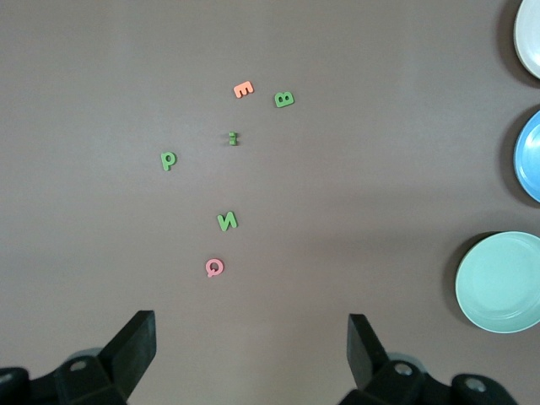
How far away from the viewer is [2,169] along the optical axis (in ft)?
2.012

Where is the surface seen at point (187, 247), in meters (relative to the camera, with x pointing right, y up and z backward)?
(-0.164, -0.080, -0.631)

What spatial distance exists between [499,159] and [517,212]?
0.110 metres

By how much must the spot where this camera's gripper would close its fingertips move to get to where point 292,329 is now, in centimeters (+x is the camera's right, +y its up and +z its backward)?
(5.0, -18.4, -48.7)

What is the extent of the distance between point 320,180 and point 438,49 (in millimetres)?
316

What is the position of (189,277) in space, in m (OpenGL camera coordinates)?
(-0.163, -0.139, -0.639)

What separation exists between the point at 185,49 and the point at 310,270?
0.471 metres

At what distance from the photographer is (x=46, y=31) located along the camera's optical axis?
58.1 centimetres

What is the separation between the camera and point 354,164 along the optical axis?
60.9cm

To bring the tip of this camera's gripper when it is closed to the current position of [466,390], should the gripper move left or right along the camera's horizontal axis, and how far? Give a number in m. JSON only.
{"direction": "right", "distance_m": 0.067}

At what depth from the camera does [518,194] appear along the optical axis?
2.018ft

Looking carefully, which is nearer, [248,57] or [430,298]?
[248,57]

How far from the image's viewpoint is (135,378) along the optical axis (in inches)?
5.07

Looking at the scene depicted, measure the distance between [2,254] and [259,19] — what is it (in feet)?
2.177

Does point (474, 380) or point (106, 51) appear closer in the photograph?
point (474, 380)

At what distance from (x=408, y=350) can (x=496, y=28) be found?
0.626 metres

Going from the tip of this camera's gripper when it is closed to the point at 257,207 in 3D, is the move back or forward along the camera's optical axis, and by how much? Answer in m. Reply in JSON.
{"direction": "forward", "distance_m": 0.456}

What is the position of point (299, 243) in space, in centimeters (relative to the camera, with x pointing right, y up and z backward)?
(5.2, -7.1, -62.9)

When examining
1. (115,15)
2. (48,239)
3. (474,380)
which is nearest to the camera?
(474,380)

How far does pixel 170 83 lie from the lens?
0.591m

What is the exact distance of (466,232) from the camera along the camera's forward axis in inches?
24.59

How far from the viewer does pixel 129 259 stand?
63.5 centimetres

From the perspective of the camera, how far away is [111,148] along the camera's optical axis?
0.608 metres

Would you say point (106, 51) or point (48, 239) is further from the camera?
point (48, 239)

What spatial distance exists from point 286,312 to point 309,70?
461 mm

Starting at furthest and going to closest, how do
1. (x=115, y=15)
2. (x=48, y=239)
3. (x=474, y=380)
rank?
(x=48, y=239), (x=115, y=15), (x=474, y=380)

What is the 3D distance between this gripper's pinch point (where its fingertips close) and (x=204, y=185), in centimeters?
47.7
